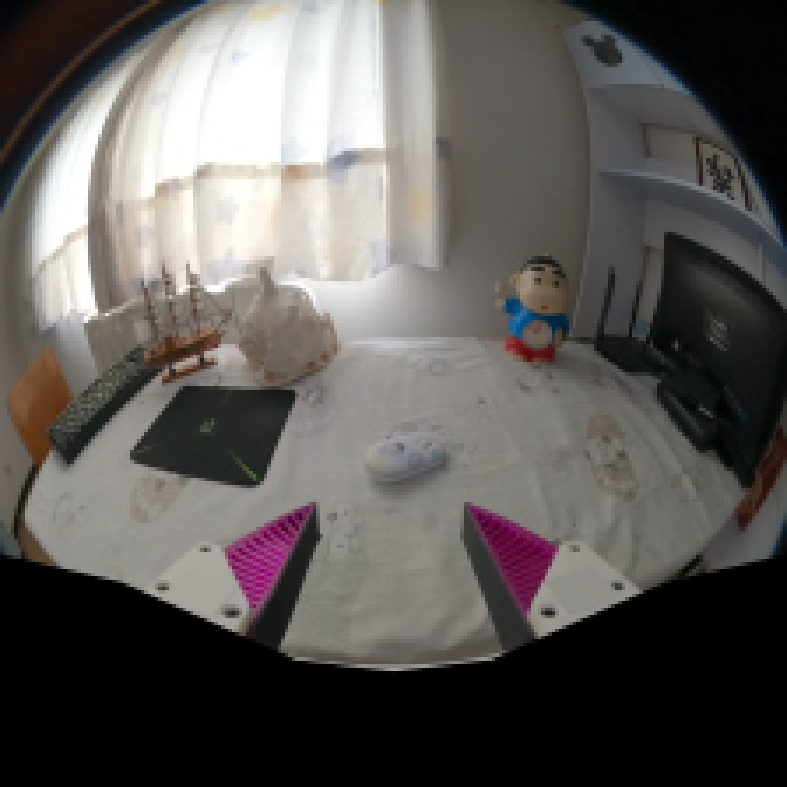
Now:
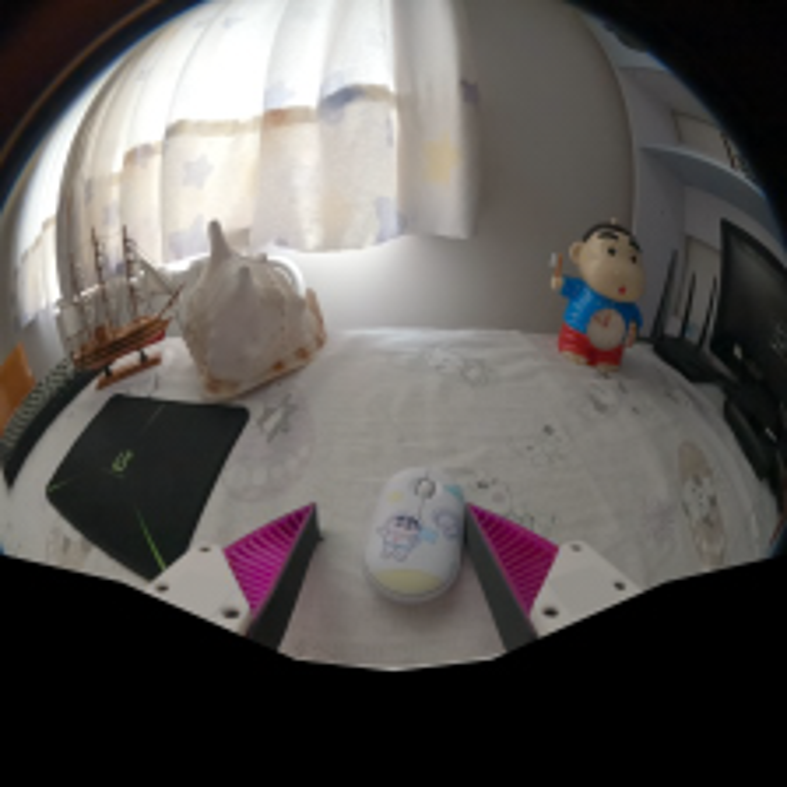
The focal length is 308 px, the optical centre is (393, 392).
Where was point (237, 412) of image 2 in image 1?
[288, 393]
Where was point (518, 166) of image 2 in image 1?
[483, 205]
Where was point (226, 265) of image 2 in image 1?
[277, 300]
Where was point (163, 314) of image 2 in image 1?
[219, 328]
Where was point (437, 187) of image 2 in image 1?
[417, 229]
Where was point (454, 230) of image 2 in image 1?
[431, 262]
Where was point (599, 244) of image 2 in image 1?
[529, 274]
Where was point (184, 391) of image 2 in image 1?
[245, 382]
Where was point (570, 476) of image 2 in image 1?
[491, 426]
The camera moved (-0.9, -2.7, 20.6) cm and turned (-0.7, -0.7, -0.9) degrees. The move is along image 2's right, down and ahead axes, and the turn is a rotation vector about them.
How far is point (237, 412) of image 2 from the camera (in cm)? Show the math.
In image 1: (288, 393)
Lens distortion: too large to triangulate
Estimated depth ~ 28.5 cm
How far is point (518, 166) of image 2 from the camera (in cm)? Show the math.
In image 1: (483, 205)
Lens distortion: too large to triangulate
Estimated depth ~ 48.4 cm
